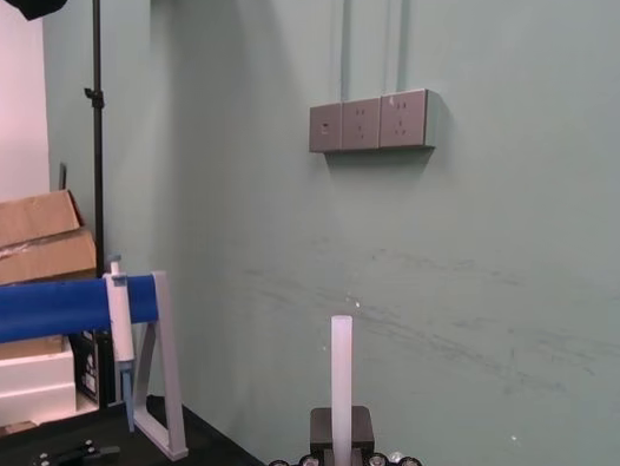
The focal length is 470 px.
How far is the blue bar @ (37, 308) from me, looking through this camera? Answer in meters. Roughly 0.585 meters.
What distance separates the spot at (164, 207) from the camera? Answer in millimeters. Roughly 1441 millimeters.
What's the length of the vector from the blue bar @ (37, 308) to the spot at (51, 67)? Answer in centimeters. Roughly 207.5 centimeters.
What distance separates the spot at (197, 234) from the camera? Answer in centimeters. Roughly 130.4 centimeters.
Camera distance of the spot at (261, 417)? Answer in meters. Roughly 1.128 meters.
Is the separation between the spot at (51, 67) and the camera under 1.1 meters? No.
